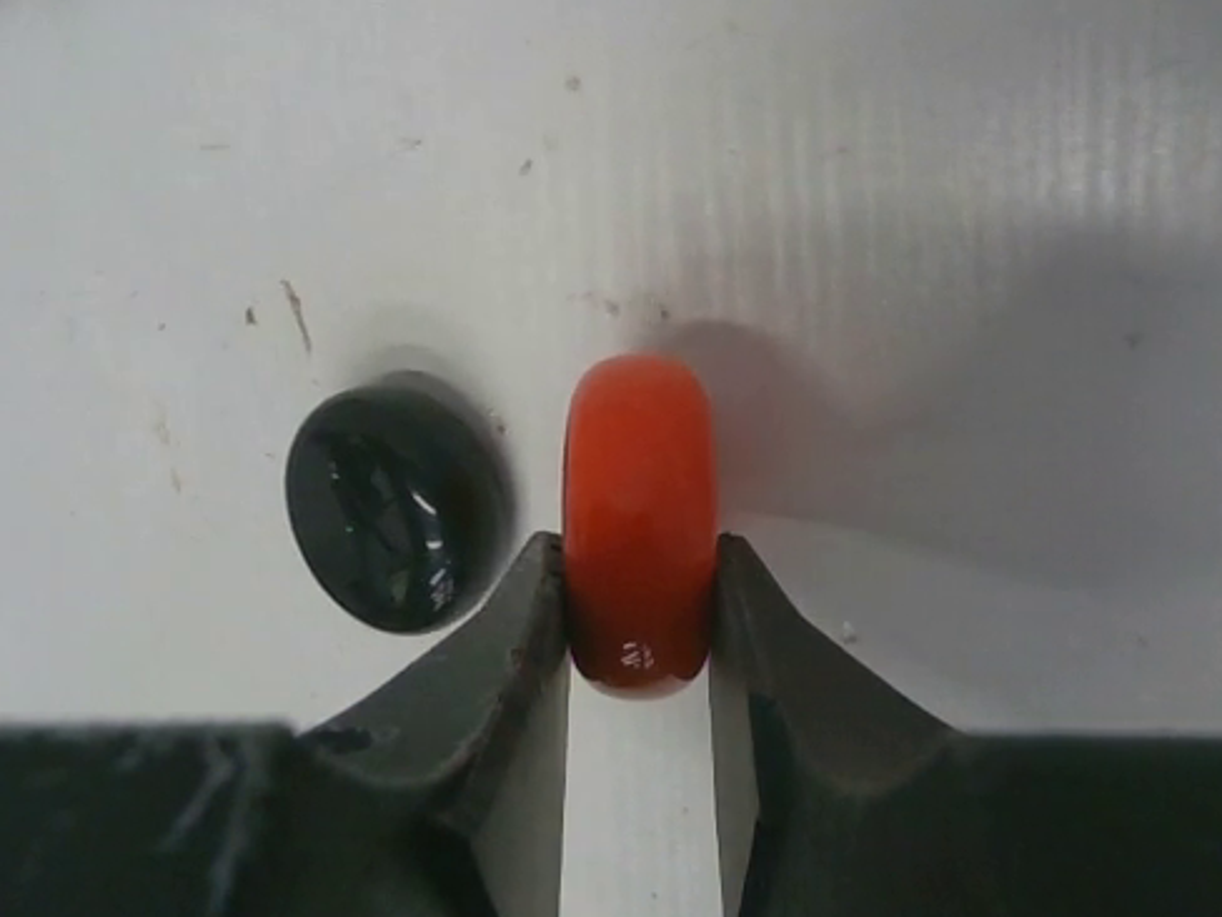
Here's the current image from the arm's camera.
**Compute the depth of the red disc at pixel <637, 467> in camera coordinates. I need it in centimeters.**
12.2 cm

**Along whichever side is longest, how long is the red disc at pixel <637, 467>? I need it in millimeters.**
45 mm

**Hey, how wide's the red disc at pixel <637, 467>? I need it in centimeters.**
1.9 cm

